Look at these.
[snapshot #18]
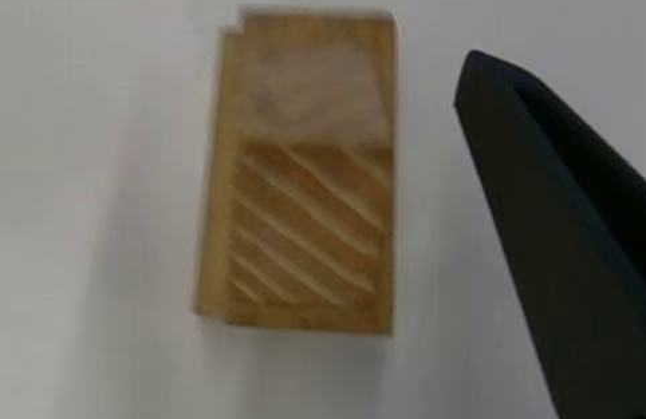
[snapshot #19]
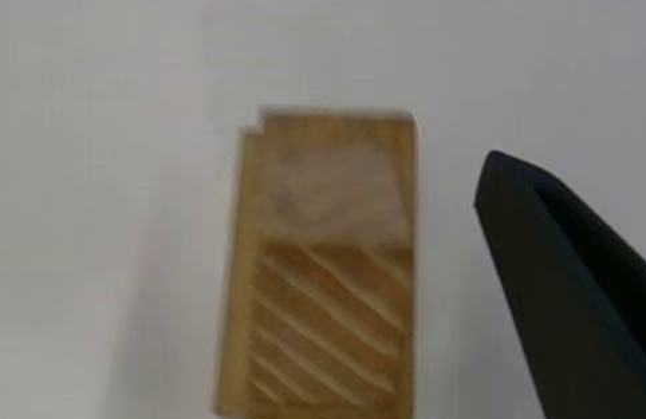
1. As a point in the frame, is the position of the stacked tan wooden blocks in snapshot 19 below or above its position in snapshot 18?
below
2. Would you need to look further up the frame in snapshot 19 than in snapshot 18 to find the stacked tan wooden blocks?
no
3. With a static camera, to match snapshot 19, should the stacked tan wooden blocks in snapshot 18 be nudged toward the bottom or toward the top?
toward the bottom
